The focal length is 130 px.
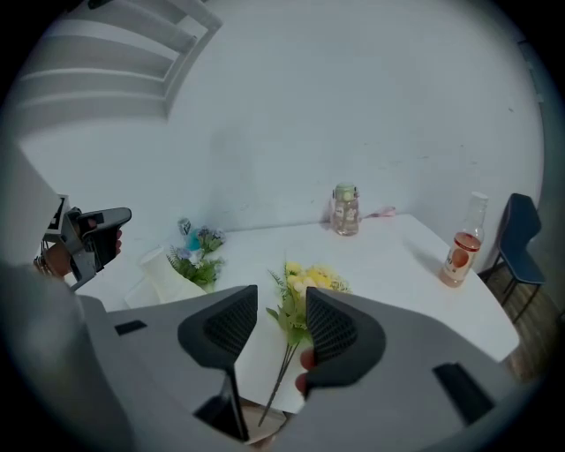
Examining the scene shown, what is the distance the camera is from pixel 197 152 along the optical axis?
0.618 metres

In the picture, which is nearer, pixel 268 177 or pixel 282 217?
pixel 268 177

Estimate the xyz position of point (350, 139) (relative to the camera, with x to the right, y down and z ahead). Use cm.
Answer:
(26.6, -33.0, 44.6)

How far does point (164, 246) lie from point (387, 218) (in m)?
1.120

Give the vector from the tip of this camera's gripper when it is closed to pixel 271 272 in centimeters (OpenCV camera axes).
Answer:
(-2.8, 9.1, 27.5)

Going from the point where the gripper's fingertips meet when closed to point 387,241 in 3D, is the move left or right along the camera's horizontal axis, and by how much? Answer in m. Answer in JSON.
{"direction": "right", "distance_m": 0.349}

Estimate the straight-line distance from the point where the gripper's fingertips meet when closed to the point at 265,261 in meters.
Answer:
0.342

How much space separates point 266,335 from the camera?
0.209 m

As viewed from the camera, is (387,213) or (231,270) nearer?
(231,270)

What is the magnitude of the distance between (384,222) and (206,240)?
2.594 feet

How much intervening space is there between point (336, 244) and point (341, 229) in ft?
0.215

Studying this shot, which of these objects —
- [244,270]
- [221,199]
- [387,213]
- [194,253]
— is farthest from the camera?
[221,199]

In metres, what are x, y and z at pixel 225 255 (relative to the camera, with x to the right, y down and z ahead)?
(-0.241, 0.134, 0.527)

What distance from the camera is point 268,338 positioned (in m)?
0.204

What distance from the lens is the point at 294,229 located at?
0.608 meters

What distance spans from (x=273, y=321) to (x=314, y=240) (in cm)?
31.9

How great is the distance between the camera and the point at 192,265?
34.5cm

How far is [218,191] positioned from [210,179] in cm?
8.0

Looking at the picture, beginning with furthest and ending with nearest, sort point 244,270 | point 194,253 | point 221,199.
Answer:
point 221,199 > point 194,253 > point 244,270

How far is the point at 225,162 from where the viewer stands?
609mm

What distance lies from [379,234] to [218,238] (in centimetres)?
69.0

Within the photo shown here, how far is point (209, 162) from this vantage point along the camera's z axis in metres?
0.629

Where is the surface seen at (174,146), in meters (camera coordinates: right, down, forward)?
(-0.683, -0.485, 0.632)

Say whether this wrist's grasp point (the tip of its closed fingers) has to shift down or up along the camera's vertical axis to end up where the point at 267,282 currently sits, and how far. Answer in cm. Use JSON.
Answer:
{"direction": "down", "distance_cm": 10.9}

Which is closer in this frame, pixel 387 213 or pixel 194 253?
pixel 387 213

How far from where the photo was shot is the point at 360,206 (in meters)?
0.543

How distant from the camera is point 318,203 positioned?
58.8cm
